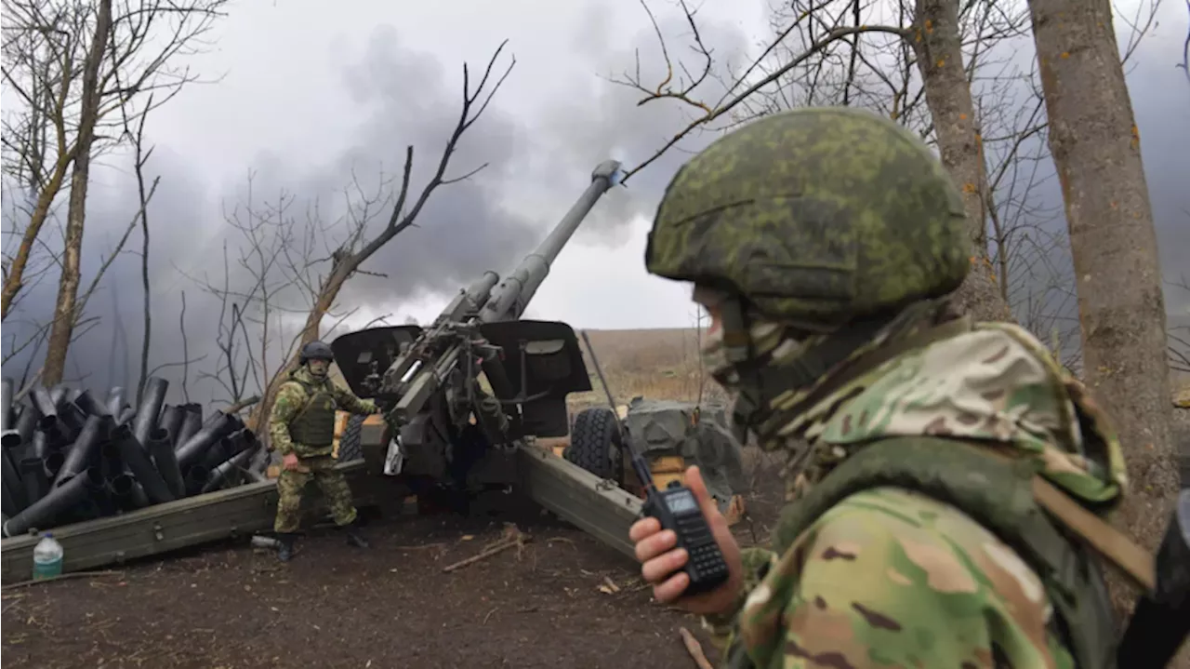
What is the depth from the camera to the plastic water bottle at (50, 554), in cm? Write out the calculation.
Edges: (48, 533), (47, 579)
Physical size across the view ≈ 31.8 cm
Apparent size = √((48 - 47)² + (579 - 533)²) = 46 px
Focal length ≈ 980 px
Depth = focal length × physical size / apparent size = 980 × 31.8 / 46 = 677.5 cm
